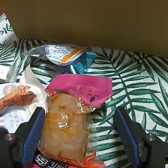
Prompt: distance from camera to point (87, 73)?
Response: 16 cm

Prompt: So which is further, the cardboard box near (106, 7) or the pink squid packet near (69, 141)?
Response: the cardboard box

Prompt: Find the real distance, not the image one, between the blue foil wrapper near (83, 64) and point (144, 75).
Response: 7 cm

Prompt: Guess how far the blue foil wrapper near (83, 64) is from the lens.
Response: 16 cm

